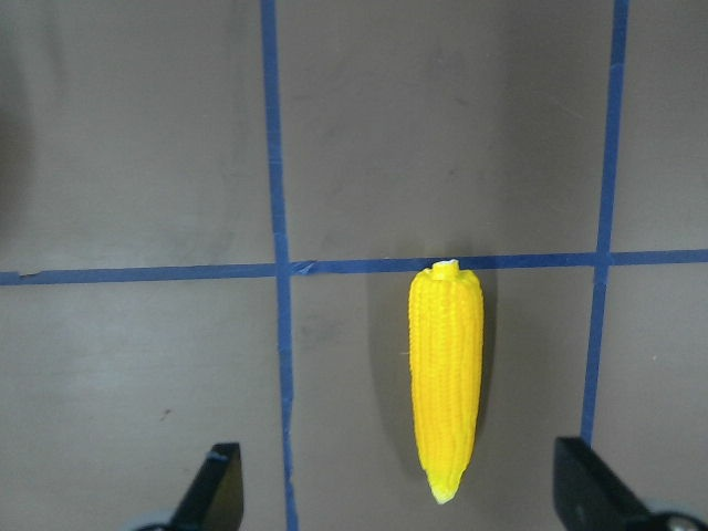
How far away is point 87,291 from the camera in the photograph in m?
0.370

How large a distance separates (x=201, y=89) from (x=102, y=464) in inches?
11.58

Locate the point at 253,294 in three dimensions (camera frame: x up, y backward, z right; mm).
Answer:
(-20, -374, -74)

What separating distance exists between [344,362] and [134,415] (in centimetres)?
16.6

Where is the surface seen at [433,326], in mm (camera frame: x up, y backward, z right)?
(-39, -338, 51)

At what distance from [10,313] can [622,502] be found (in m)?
0.405

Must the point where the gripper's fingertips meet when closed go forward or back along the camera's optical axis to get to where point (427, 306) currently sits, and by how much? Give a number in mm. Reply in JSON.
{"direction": "forward", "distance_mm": 177}

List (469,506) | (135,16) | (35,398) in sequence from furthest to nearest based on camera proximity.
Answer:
1. (469,506)
2. (35,398)
3. (135,16)

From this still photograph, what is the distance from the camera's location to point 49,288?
369mm

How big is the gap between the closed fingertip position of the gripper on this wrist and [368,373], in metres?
0.230

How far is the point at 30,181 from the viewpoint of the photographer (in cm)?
35.3

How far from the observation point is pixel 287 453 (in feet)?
1.316

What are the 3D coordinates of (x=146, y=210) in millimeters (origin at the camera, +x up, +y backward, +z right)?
(40, -359, -146)

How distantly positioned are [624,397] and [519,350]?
94 mm

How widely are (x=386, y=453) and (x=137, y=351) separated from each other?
0.205 m

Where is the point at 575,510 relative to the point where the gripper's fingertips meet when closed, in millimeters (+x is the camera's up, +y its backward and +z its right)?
(-5, 29, 44)

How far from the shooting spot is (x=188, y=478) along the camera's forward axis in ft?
1.325

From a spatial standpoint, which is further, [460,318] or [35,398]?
[35,398]

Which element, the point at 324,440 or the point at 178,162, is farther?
the point at 324,440

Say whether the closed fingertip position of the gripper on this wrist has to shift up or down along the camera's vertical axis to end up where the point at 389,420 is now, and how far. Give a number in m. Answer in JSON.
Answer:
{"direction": "down", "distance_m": 0.061}

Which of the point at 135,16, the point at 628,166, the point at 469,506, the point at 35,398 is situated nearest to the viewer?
the point at 135,16

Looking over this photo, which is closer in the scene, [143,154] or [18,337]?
[143,154]

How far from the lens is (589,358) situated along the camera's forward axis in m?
0.391

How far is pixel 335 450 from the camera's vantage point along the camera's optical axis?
0.402m

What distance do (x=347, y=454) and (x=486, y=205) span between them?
21.8cm

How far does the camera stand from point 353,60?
1.121 ft

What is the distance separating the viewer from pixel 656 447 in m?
0.409
